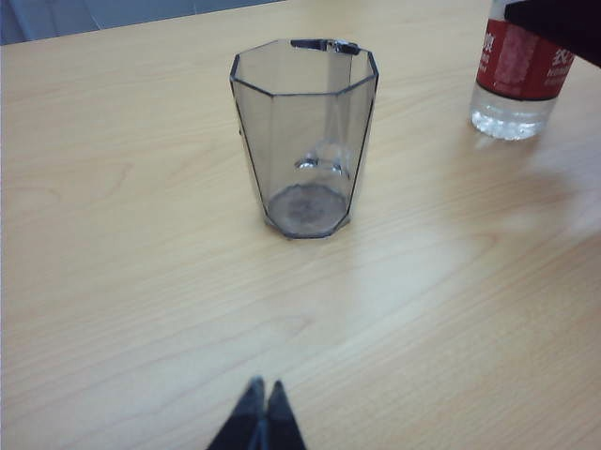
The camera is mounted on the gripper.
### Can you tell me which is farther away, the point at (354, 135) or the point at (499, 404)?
the point at (354, 135)

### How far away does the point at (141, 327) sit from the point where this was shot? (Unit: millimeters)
228 mm

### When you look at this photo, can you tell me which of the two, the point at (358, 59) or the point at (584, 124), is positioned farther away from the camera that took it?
the point at (584, 124)

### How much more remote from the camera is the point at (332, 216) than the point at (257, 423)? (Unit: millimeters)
179 mm

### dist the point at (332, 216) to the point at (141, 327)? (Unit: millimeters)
126 mm

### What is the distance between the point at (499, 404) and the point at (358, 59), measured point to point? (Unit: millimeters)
193 mm

